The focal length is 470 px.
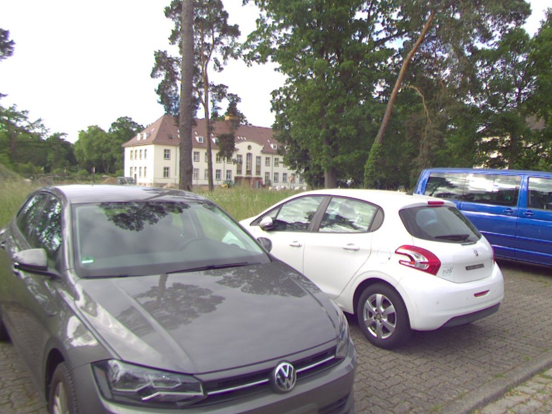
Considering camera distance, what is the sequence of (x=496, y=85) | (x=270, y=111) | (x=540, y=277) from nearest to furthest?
1. (x=540, y=277)
2. (x=496, y=85)
3. (x=270, y=111)

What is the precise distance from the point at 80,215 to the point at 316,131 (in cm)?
3890

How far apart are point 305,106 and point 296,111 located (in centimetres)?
88

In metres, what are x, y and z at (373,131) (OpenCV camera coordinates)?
(8.58, -6.31, 40.18)

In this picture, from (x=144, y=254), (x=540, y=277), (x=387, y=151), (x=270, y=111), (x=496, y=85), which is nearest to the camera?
(x=144, y=254)

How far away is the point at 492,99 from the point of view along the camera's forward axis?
146ft

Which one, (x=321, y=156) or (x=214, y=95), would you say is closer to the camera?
(x=321, y=156)

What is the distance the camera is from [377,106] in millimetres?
38467

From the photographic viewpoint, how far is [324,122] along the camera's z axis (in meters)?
41.2

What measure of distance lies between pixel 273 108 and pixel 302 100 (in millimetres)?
27767

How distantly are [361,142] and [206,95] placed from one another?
19441 mm

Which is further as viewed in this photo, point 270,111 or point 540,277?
point 270,111

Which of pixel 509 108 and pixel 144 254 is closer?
pixel 144 254

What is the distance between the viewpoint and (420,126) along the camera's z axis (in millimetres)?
37768

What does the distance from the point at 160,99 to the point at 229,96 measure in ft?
24.0

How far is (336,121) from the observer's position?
4004 cm

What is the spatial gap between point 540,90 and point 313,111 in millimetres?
21754

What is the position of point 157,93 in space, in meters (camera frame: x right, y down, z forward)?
(-12.47, -11.60, 49.59)

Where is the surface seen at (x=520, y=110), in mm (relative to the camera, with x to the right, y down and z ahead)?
(22177, -8433, 41038)

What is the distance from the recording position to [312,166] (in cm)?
6587

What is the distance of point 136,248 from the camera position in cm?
423

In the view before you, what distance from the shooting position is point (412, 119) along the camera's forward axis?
3741cm

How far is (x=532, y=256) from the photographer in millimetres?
8364
